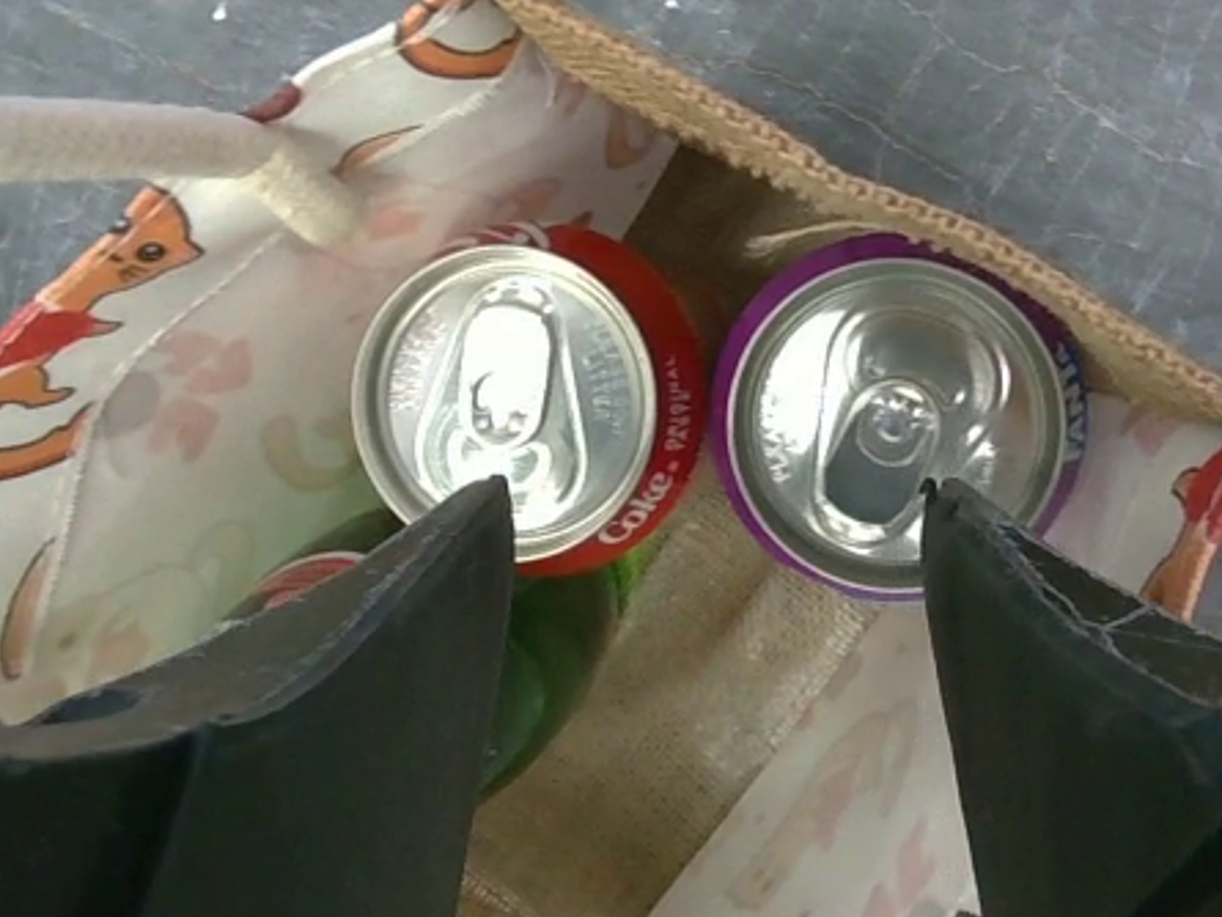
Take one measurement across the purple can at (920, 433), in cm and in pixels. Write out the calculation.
Physical size ≈ 5.9 cm
Endpoints: (729, 338), (1061, 504)
Size in pixels = √((1061 − 729)² + (504 − 338)²) = 371 px
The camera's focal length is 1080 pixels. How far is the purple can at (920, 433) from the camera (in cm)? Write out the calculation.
Distance from the camera = focal length × physical size / size in pixels = 1080 × 5.9 / 371 = 17.2 cm
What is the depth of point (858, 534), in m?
0.17
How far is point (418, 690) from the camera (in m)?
0.10
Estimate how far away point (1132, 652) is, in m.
0.09
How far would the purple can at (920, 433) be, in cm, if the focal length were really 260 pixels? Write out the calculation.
Distance from the camera = focal length × physical size / size in pixels = 260 × 5.9 / 371 = 4.1 cm
